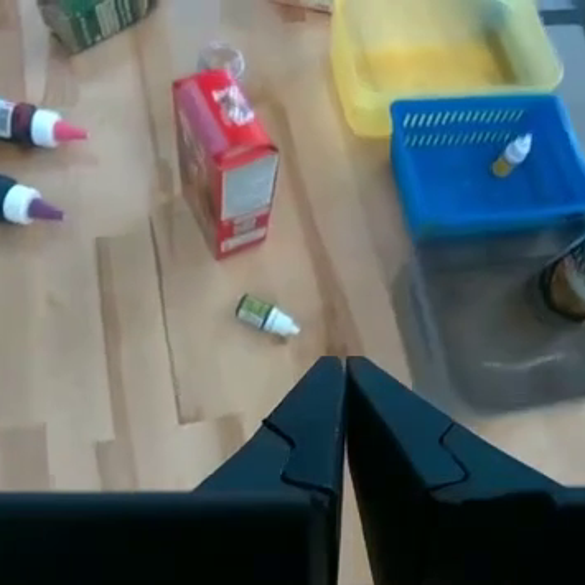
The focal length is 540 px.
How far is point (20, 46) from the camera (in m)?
0.472
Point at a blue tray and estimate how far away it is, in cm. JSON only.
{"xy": [455, 132], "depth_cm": 46.9}
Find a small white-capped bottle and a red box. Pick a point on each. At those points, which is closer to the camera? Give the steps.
Small white-capped bottle: pixel (261, 313), depth ≈ 39.5 cm
Red box: pixel (228, 150), depth ≈ 31.1 cm
Depths: 31.1 < 39.5
Answer: red box
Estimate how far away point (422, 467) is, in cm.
6.3
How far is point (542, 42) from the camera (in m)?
0.470
